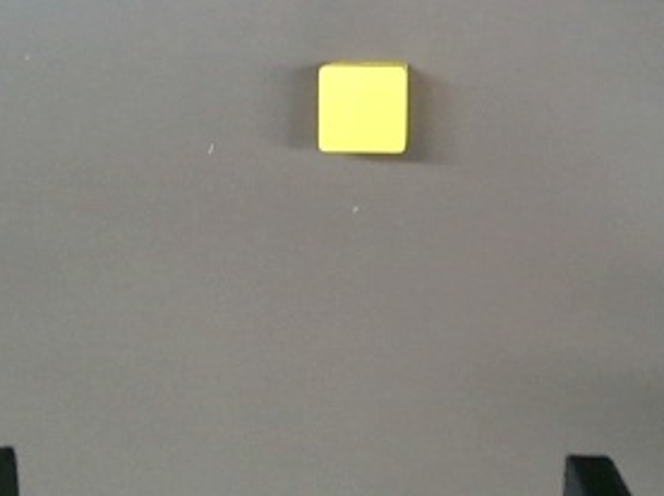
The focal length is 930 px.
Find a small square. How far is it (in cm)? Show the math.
Location: (363, 99)
Edges: (364, 63), (364, 152)
Apparent span = 152 − 63 = 89 px
Physical span ≈ 5.1 cm
Depth = focal length × physical span ÷ apparent span = 930 × 5.1 ÷ 89 = 53.3 cm
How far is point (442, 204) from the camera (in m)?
0.588
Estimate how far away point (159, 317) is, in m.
0.612
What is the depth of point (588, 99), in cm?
57.3
